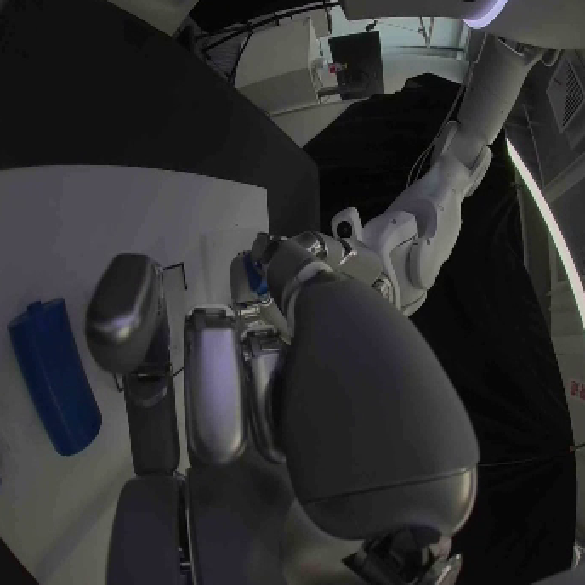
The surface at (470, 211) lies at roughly 35.3 in from the camera.
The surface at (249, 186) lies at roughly 12.3 in from the camera.
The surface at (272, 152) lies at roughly 15.0 in from the camera.
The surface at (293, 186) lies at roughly 18.8 in from the camera.
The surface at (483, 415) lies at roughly 26.8 in from the camera.
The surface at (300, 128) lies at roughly 48.9 in from the camera.
